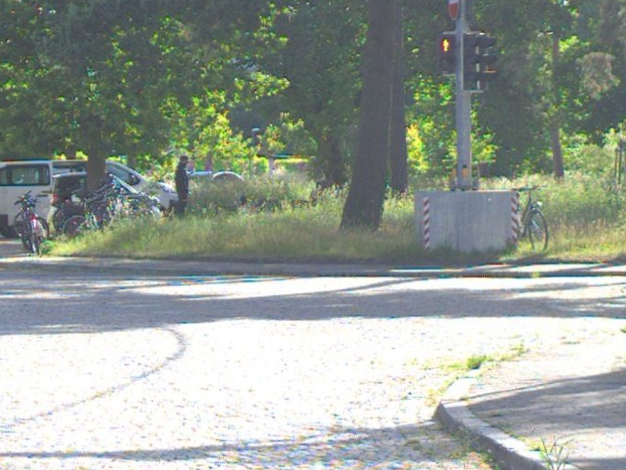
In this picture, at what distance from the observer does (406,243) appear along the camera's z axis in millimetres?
48217

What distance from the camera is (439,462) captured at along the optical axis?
54.5ft

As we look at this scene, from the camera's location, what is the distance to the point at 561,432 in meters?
17.1

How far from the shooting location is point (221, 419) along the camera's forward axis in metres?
19.2

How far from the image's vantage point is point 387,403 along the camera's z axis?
68.2 ft

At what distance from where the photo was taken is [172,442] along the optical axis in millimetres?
17272

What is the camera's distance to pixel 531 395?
20122 millimetres

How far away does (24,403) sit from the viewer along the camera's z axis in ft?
65.1
